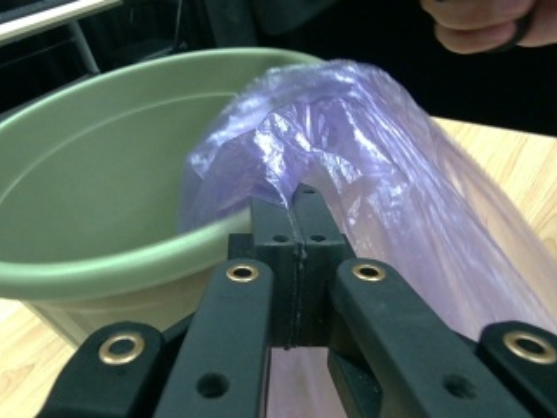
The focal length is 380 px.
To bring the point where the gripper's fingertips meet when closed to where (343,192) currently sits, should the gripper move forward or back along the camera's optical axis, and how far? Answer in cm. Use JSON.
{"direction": "forward", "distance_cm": 2.3}

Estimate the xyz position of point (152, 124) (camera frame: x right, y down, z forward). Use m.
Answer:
(-0.100, -0.067, 0.292)

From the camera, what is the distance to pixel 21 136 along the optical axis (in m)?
0.236

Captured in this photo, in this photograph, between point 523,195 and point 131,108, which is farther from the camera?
point 523,195

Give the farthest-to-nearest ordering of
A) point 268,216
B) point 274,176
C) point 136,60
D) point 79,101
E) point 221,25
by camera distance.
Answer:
point 136,60
point 221,25
point 79,101
point 274,176
point 268,216

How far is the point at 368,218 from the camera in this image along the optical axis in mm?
131

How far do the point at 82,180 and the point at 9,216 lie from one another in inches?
2.43

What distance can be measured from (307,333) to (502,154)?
0.461 m

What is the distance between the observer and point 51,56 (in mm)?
1751

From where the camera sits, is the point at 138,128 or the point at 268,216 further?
the point at 138,128

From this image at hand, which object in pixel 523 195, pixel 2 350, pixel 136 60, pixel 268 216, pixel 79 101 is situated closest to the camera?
pixel 268 216

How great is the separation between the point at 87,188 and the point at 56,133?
0.146 feet

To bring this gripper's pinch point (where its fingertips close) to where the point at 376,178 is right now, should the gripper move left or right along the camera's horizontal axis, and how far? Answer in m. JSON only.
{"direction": "right", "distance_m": 0.035}

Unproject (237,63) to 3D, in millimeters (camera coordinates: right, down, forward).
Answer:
(-30, -106, 274)

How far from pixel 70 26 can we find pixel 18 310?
5.780ft

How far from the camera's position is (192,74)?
283 millimetres

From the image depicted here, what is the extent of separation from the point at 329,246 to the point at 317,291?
0.43 inches

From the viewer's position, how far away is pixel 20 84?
5.655 ft

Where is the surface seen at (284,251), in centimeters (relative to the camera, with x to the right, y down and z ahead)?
(0.1, 0.9, 8.4)

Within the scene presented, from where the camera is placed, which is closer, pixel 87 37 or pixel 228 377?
pixel 228 377

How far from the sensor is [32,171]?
24.2 cm

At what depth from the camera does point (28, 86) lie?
68.81 inches

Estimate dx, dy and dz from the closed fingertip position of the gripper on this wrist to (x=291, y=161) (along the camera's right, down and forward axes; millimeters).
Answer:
(3, -25, 25)

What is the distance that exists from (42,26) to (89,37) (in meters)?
0.635

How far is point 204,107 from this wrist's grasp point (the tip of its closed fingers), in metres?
0.207

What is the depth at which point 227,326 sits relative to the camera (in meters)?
0.059

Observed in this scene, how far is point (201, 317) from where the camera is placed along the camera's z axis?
0.199ft
